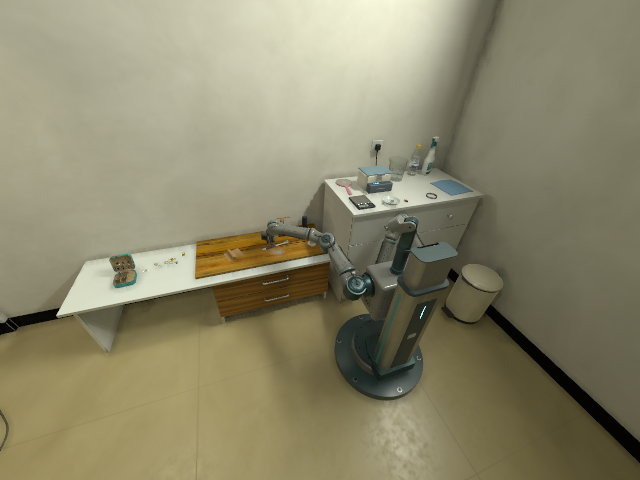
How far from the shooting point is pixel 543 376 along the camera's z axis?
5.061 feet

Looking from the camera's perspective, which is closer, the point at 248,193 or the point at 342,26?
the point at 342,26

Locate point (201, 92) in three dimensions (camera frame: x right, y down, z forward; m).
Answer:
(-0.586, -0.729, 1.258)

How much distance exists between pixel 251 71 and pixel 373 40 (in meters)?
0.68

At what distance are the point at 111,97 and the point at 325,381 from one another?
178.5 cm

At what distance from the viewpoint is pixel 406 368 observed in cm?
141.2

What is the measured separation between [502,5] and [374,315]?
189.9cm

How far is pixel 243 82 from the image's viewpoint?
129.2cm

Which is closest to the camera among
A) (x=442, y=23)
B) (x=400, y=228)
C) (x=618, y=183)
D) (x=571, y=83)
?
(x=400, y=228)

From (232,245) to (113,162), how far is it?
2.479 ft

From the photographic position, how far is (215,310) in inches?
71.44

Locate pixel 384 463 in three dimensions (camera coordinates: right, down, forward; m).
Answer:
(0.300, 1.039, 1.183)

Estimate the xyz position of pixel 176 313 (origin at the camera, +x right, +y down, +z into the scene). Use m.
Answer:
(-1.003, 0.514, 1.780)

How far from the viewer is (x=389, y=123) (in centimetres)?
169.3

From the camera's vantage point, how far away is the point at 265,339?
5.426ft

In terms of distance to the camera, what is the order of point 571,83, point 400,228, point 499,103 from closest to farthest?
point 400,228
point 571,83
point 499,103

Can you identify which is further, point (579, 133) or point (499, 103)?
point (499, 103)

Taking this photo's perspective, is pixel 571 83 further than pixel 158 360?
No

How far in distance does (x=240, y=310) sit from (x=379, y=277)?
985 millimetres

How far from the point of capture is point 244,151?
1.49 m

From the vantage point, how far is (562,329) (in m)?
1.45

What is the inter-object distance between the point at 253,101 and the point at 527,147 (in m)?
1.56

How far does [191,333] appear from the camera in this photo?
166.4 centimetres
